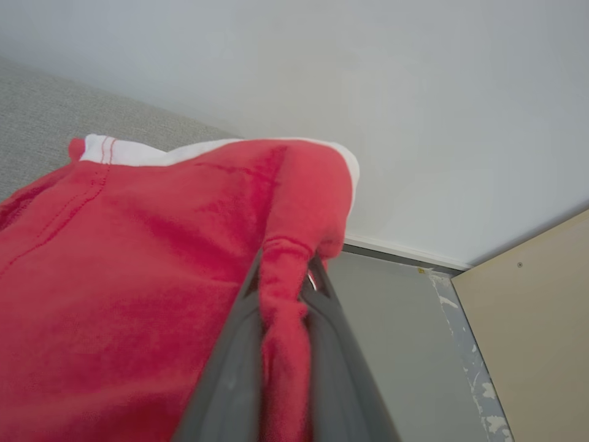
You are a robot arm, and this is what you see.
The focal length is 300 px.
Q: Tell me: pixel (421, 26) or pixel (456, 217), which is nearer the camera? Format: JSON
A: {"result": "pixel (421, 26)"}
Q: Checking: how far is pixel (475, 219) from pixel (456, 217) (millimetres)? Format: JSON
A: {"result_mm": 47}
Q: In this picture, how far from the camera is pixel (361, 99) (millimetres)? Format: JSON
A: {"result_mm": 470}
